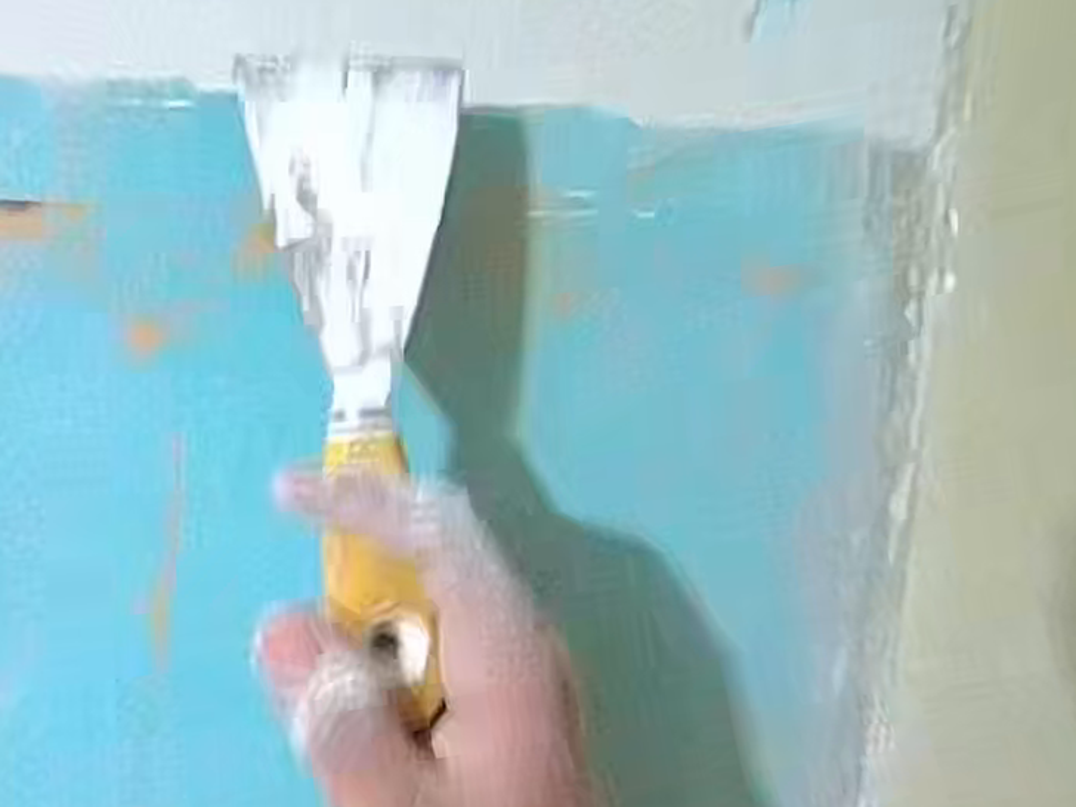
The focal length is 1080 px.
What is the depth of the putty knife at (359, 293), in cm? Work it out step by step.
Edges: (413, 58), (413, 728)
Physical size across the line of sight ≈ 16.9 cm
Apparent size = 728 − 58 = 670 px
Depth = focal length × physical size / apparent size = 1080 × 16.9 / 670 = 27.2 cm
